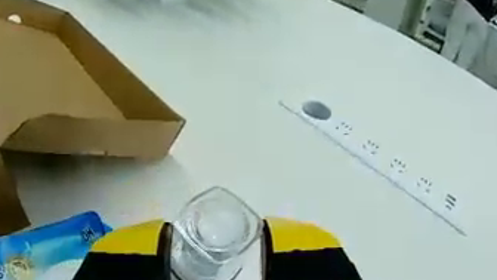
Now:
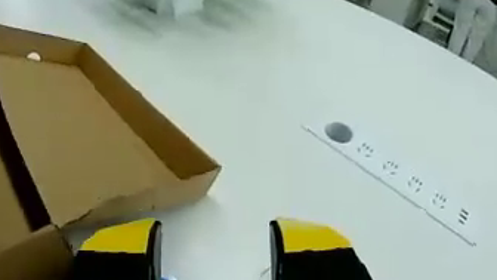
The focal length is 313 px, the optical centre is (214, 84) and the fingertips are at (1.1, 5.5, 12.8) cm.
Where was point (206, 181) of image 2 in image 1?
[168, 135]
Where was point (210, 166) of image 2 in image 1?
[172, 117]
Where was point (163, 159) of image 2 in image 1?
[124, 111]
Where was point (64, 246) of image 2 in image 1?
[5, 171]
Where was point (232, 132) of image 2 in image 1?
[207, 102]
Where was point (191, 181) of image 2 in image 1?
[145, 126]
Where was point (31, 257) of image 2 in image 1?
out of view
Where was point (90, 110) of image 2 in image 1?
[64, 72]
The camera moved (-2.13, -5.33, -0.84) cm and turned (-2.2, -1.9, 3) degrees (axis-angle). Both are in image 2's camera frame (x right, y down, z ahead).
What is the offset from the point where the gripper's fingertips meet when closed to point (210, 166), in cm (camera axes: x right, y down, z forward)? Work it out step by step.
In image 1: (172, 117)
Lens distortion: small
Corrected for the turn = (172, 117) rotated by (2.2, 1.9, -3) degrees = (184, 107)
Parallax in y = 107 - 166 = -59 px
Pixels from centre = 107 - 84 = 23 px
Depth = (focal length * move down - pixels from centre * move ahead) / parallax = (313 * (-5.33) - 23 * (-0.84)) / (-59) = (-1668.29 - (-19.32)) / (-59) = -1648.97 / (-59) = 27.9 cm
Right of the camera ~ -0.3 cm
Down from the camera ~ 7.5 cm
Offset = (right, down, depth) - fingertips = (-0.3, 7.5, 27.9) - (1.1, 5.5, 12.8) = (-1.4, 2.0, 15.1) cm
Between the fingers? no
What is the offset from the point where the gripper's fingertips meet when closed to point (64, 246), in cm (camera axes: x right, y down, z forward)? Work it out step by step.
In image 1: (5, 171)
Lens distortion: too large to triangulate
Estimated depth ~ 17.7 cm
Right of the camera ~ -10.4 cm
Down from the camera ~ 11.2 cm
Offset = (right, down, depth) - fingertips = (-10.4, 11.2, 17.7) - (1.1, 5.5, 12.8) = (-11.5, 5.7, 4.9) cm
Between the fingers? no
